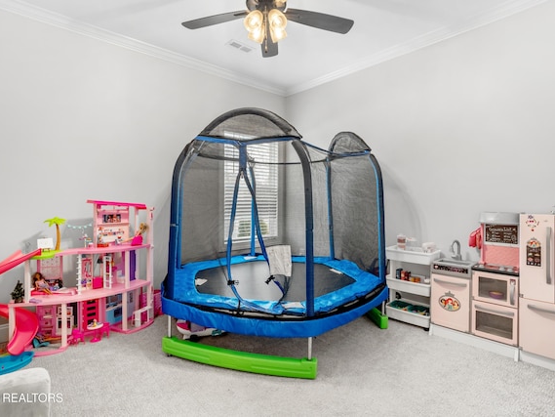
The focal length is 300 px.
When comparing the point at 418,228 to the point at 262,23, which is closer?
the point at 262,23

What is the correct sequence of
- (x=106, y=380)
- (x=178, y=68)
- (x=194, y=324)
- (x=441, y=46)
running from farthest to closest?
(x=178, y=68) > (x=441, y=46) > (x=194, y=324) > (x=106, y=380)

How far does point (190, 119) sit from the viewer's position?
12.7 ft

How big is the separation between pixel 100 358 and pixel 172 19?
3067 mm

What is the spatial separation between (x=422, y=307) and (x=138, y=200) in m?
3.33

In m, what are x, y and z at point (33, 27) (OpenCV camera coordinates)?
(-2.23, -1.66, 2.84)

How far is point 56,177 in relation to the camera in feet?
9.72

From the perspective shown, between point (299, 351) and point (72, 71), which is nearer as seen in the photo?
point (299, 351)

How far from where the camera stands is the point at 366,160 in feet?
10.0

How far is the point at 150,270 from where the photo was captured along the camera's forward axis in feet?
10.4

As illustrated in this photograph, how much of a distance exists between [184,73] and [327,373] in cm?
362

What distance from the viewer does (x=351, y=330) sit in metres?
2.88

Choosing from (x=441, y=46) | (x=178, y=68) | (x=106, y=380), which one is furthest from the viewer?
(x=178, y=68)

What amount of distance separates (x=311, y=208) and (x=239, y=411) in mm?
1378

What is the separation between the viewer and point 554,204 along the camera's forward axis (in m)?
2.41

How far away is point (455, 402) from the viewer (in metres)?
1.83

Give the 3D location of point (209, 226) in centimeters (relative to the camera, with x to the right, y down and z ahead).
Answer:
(-65, 17, 289)

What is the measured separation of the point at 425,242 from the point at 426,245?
188 mm

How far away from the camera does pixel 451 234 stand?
9.91ft

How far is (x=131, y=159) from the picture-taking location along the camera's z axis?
342 centimetres

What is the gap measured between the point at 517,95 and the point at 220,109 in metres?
3.28

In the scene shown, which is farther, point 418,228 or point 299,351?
point 418,228

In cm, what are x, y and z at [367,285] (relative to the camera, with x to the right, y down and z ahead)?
(83, 71, 274)
